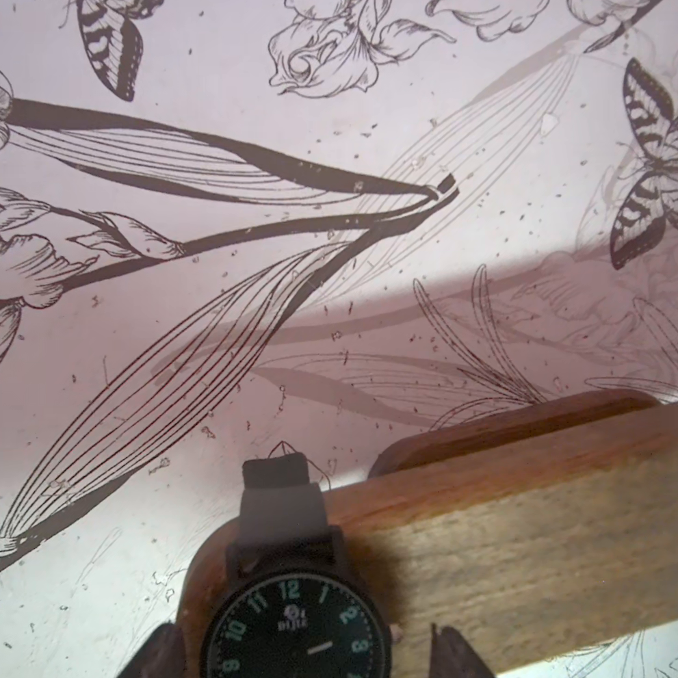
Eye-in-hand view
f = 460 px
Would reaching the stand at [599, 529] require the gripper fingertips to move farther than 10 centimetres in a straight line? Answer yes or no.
No
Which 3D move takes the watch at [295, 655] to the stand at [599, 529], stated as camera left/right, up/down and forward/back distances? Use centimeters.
right by 7.3, up by 1.8, forward by 2.0
